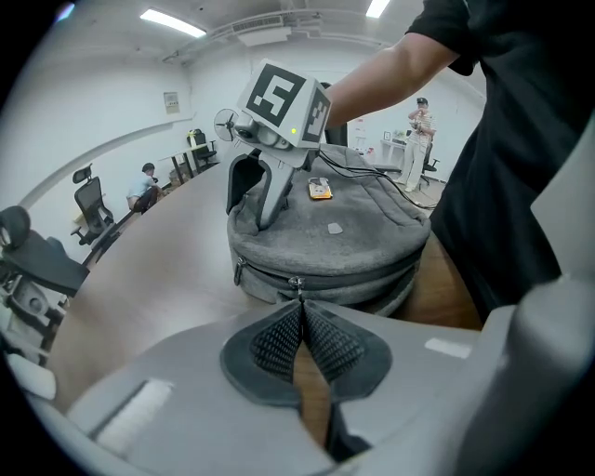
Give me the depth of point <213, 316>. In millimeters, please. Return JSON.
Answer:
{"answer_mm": 139}
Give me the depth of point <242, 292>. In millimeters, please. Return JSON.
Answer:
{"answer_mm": 165}
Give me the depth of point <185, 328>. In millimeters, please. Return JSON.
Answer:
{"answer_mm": 122}
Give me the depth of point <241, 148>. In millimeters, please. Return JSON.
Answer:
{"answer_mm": 167}
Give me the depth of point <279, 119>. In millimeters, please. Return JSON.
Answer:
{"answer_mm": 108}
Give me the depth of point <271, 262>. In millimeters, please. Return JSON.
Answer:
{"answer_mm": 128}
